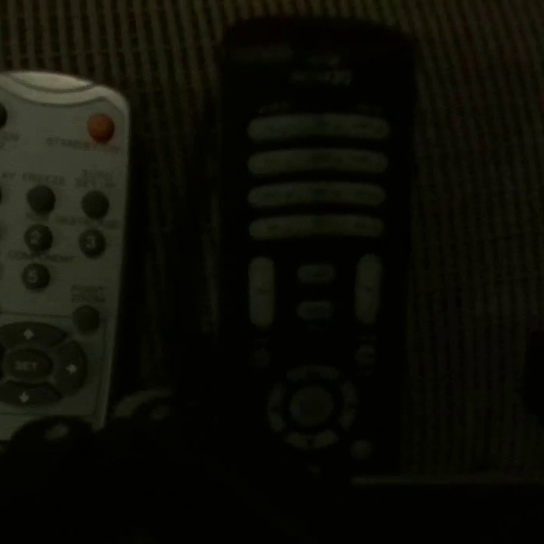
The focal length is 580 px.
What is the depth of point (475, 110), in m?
0.204
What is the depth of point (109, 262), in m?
0.164
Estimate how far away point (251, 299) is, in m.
0.132
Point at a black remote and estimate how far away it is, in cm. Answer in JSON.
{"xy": [317, 243], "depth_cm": 13.1}
